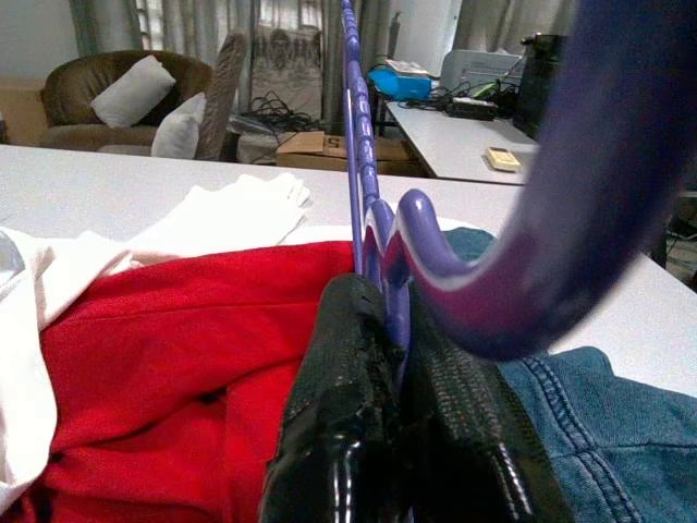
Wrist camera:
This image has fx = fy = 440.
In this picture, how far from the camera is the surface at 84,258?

approximately 21.4 centimetres

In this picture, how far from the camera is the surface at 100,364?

approximately 18.8 centimetres

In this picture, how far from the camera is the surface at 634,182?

approximately 6.0 centimetres

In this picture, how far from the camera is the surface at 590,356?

approximately 26.5 centimetres

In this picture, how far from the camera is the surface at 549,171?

approximately 6.5 centimetres

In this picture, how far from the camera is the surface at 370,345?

approximately 6.8 centimetres

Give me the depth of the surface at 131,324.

approximately 19.2 centimetres

